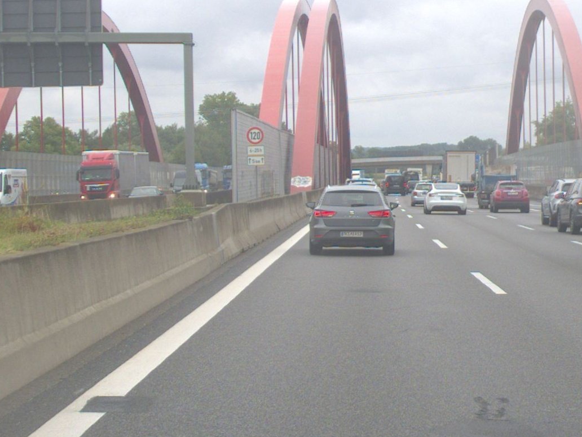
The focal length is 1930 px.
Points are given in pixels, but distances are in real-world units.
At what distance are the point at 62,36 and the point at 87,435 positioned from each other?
66439mm

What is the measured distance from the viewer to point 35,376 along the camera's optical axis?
14.0 metres

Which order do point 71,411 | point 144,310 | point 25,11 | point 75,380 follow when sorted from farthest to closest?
point 25,11 → point 144,310 → point 75,380 → point 71,411

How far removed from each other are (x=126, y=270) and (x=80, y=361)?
3915 millimetres

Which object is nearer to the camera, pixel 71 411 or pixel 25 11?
pixel 71 411

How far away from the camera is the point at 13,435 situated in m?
11.6

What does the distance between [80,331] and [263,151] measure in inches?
2489

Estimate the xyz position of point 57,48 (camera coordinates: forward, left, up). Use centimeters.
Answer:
(7782, 935, 674)

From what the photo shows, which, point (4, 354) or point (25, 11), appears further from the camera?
point (25, 11)

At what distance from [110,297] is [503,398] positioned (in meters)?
6.07

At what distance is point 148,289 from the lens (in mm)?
21424

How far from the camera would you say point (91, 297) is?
1747 cm

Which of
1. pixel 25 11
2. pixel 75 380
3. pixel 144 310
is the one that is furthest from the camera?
pixel 25 11

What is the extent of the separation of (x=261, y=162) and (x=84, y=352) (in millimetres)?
63165

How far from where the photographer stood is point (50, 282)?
612 inches

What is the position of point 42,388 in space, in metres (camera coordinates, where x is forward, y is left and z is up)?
(14.23, 1.81, -1.23)

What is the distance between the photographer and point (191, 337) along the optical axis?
1867cm

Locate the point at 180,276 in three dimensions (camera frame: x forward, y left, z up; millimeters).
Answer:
(24540, 1394, -730)

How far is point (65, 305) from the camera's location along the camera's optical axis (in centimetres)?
1592

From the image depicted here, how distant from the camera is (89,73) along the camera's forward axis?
7781 cm

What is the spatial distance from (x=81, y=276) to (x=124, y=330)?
1876 mm

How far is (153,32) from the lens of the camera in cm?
7681
